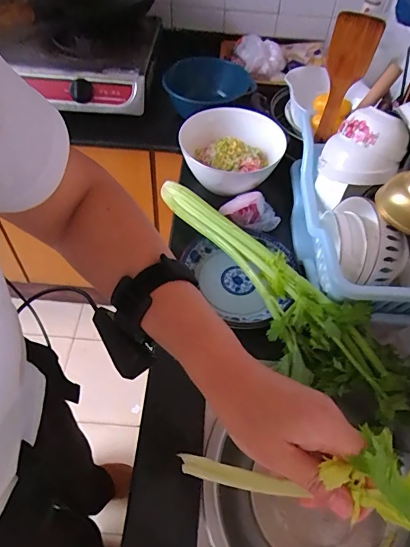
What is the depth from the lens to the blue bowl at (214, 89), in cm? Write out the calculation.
Edge pixels: (168, 96), (245, 70)
True span across the view ≈ 20.1 cm
Span in pixels = sqrt((245 - 168)^2 + (96 - 70)^2) = 81 px
Focal length ≈ 410 px
Distance = focal length * true span / span in pixels = 410 * 20.1 / 81 = 101.7 cm
